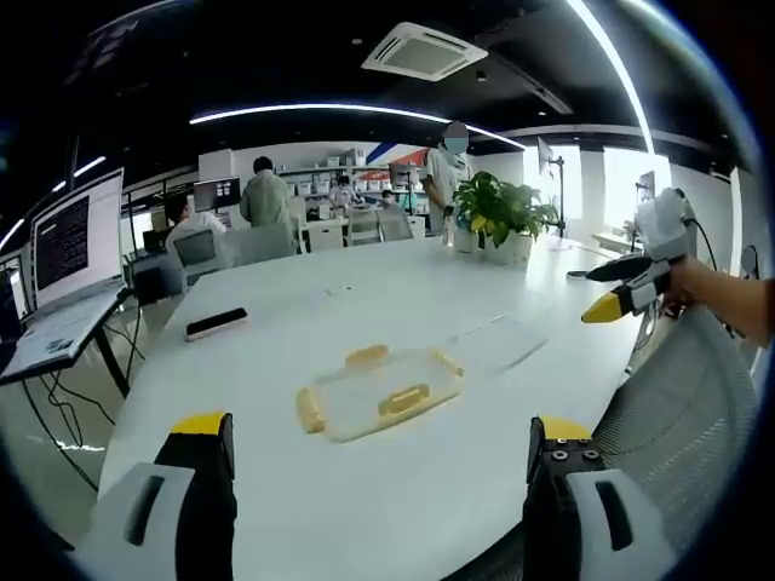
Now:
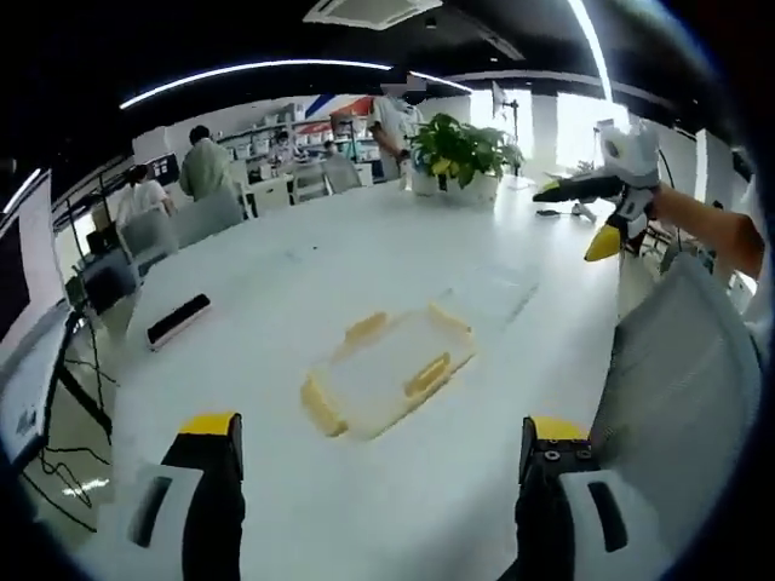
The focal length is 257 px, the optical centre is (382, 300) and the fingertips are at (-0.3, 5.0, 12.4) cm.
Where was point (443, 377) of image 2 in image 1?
[421, 406]
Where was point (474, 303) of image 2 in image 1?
[474, 351]
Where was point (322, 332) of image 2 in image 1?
[330, 355]
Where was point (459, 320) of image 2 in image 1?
[455, 363]
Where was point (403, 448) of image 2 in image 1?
[366, 455]
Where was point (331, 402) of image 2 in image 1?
[320, 411]
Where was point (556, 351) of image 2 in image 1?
[544, 403]
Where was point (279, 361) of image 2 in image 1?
[288, 372]
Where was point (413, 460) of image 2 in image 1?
[371, 467]
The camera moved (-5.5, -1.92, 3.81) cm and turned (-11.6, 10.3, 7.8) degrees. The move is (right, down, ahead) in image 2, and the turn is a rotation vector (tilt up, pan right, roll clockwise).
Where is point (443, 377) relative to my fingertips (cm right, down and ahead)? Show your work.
Match in image 1: (421, 406)
Lens distortion: small
Corrected for the turn = (421, 406) rotated by (11.6, -10.3, -7.8) degrees = (383, 345)
Disparity in x = 383 - 443 = -60 px
Pixels from centre = 383 - 382 = 1 px
Depth = (focal length * move right - pixels from centre * move ahead) / disparity = (257 * (-5.5) - 1 * 3.81) / (-60) = (-1413.5 - 3.81) / (-60) = -1417.31 / (-60) = 23.6 cm
Right of the camera ≈ 5.9 cm
Down from the camera ≈ 7.4 cm
From the fingertips = (right, down, depth) - fingertips = (5.9, 7.4, 23.6) - (-0.3, 5.0, 12.4) = (6.2, 2.4, 11.2) cm
Is that point where the fingertips would close? no
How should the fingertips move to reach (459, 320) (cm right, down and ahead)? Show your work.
Match in image 1: (455, 363)
Lens distortion: small
Corrected for the turn = (455, 363) rotated by (11.6, -10.3, -7.8) degrees = (410, 302)
Disparity in x = 410 - 459 = -49 px
Pixels from centre = 410 - 382 = 28 px
Depth = (focal length * move right - pixels from centre * move ahead) / disparity = (257 * (-5.5) - 28 * 3.81) / (-49) = (-1413.5 - 106.68) / (-49) = -1520.18 / (-49) = 31.0 cm
Right of the camera ≈ 9.6 cm
Down from the camera ≈ 2.5 cm
From the fingertips = (right, down, depth) - fingertips = (9.6, 2.5, 31.0) - (-0.3, 5.0, 12.4) = (9.9, -2.5, 18.6) cm
Is that point where the fingertips would close? no
